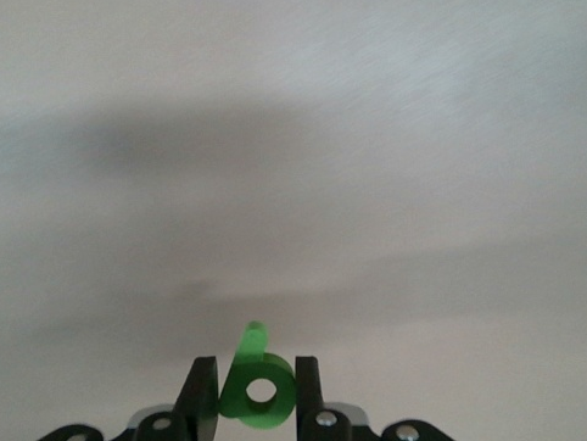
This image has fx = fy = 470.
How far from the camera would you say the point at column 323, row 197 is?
Its depth is about 21.6 cm.
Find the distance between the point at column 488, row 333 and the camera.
Depth: 23.3 cm.
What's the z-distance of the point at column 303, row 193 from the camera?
That's 21.6 cm.
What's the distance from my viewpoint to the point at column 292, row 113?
That's 20.7 cm.
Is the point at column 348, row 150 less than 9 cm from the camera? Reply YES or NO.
NO.
